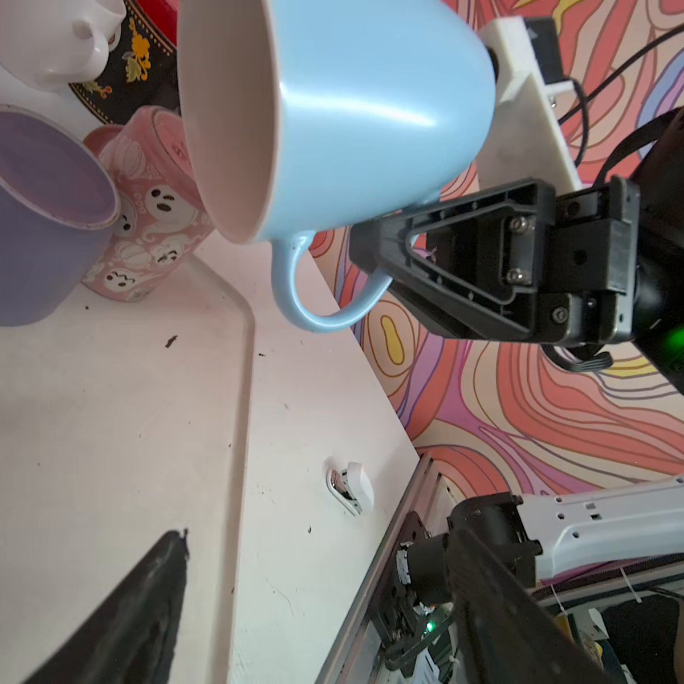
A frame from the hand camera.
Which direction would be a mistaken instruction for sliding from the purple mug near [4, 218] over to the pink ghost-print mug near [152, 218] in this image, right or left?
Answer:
Left
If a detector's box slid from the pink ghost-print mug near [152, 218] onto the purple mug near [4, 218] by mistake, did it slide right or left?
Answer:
Left
